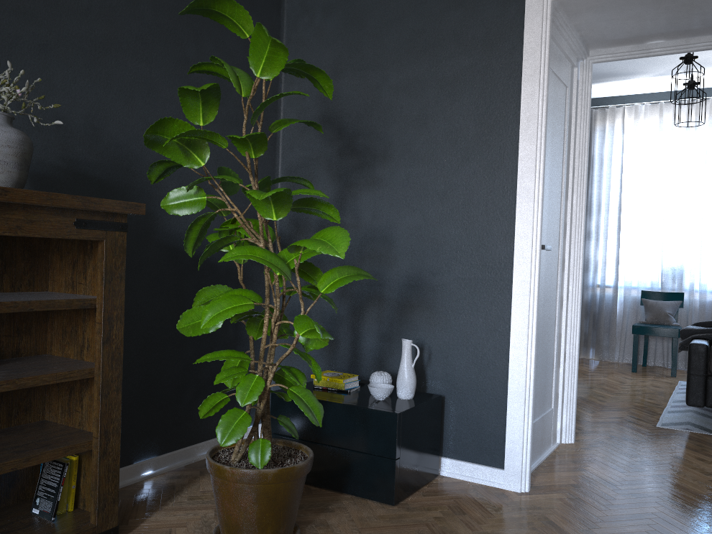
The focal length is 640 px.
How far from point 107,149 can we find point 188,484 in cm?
146

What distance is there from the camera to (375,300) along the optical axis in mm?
3238

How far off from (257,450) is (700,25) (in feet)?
9.55

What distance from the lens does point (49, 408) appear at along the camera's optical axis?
92.0 inches

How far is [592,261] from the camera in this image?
7.09 metres

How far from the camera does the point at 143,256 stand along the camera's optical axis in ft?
9.10

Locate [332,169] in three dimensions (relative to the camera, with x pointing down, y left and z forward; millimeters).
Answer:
(-513, 124, 3379)

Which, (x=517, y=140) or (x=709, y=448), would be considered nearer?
(x=517, y=140)

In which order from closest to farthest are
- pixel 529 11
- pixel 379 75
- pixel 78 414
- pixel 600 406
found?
pixel 78 414 < pixel 529 11 < pixel 379 75 < pixel 600 406

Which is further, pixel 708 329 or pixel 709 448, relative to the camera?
pixel 708 329

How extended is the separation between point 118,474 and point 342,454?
3.05 feet

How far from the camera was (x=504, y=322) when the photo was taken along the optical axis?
2.90 meters

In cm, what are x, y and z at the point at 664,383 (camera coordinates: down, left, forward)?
(105, -278, 571)

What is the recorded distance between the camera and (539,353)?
3230 mm

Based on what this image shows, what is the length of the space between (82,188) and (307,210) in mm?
901

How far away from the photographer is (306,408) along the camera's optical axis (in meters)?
2.08

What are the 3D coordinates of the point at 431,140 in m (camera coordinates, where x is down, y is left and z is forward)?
(-0.61, -0.37, 3.09)

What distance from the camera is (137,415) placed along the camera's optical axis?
2777mm

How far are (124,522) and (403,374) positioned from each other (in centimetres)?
126

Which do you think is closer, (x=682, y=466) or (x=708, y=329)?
(x=682, y=466)

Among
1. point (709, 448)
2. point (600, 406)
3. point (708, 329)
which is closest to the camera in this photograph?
point (709, 448)

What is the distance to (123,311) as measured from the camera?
7.14 ft

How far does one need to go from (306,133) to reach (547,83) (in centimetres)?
129
